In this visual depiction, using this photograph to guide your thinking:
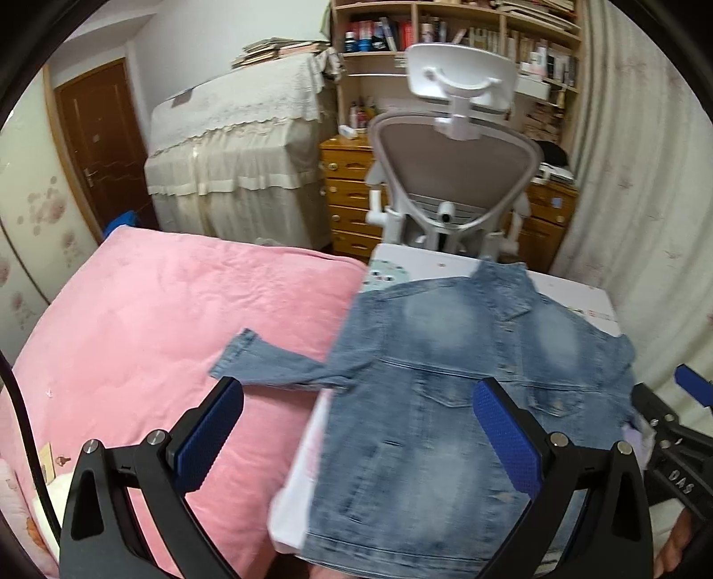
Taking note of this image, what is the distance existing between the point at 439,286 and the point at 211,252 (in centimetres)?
80.5

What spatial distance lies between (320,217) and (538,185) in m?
1.128

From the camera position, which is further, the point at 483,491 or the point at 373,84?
the point at 373,84

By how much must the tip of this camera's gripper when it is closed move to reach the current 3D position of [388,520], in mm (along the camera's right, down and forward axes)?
(45, 257, 149)

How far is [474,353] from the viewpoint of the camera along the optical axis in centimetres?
44.8

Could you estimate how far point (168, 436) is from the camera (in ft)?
0.217

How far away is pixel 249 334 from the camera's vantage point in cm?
67.2

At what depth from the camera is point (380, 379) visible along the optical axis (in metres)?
0.426

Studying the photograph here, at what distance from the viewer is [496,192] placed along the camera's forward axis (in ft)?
2.251

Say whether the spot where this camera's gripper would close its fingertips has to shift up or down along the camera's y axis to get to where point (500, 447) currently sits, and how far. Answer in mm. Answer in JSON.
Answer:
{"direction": "down", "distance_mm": 20}

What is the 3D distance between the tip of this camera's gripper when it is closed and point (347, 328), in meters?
0.383

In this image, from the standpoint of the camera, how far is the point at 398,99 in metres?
1.237

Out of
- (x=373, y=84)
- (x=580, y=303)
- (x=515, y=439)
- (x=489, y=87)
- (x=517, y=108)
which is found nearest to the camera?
(x=515, y=439)

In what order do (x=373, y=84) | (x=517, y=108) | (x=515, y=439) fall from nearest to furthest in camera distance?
(x=515, y=439) → (x=517, y=108) → (x=373, y=84)

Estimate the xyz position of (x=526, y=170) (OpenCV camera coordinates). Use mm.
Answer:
(463, -357, 573)

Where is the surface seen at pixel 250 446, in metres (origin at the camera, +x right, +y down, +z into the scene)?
(-0.217, 0.299, 0.485)

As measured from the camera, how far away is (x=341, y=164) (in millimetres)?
1168

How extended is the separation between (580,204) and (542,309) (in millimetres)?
767

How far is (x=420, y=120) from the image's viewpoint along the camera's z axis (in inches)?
20.97

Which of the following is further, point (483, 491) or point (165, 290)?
point (165, 290)

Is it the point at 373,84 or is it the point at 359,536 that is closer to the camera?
the point at 359,536

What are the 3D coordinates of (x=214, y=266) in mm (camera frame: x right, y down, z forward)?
(-486, -126, 860)

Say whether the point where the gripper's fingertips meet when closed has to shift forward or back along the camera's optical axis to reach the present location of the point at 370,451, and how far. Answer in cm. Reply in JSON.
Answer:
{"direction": "forward", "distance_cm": 22.0}

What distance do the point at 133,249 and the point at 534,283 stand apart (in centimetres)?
161.2

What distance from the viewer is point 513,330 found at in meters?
0.468

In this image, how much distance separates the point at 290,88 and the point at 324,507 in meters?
1.530

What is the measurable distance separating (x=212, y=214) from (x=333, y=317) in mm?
1305
